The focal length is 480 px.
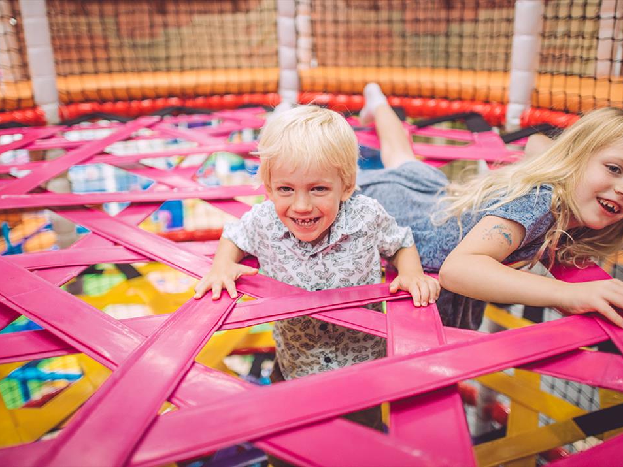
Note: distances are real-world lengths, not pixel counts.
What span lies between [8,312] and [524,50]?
5.76ft

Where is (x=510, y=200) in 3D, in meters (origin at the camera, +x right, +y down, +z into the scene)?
(0.37, -0.06, 0.88)

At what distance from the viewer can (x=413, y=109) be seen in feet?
6.60

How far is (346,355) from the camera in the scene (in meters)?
0.90

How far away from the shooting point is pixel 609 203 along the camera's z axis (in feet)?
2.77

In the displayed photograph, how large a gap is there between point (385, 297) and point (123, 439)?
427 millimetres

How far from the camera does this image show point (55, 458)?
1.53 ft

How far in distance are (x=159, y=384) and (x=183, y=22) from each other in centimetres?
342

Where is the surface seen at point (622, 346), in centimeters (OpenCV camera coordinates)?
(41, 15, 63)

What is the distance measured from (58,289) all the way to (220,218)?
2.45m

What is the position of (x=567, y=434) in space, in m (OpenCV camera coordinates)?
(0.45, 0.35, 0.84)

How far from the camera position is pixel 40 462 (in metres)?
0.47

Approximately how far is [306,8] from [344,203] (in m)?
2.23

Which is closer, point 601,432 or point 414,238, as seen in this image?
point 601,432

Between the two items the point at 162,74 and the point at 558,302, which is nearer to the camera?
the point at 558,302

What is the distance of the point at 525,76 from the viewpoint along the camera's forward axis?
1746 millimetres

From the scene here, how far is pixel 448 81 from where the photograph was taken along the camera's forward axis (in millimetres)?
2053

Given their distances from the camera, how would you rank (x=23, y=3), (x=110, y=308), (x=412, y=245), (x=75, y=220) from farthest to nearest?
(x=110, y=308)
(x=23, y=3)
(x=75, y=220)
(x=412, y=245)

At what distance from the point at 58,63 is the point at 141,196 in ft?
6.74

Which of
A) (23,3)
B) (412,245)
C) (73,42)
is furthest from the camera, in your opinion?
(73,42)

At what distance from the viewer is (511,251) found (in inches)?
34.2

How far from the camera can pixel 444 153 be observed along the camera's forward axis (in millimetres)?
1540
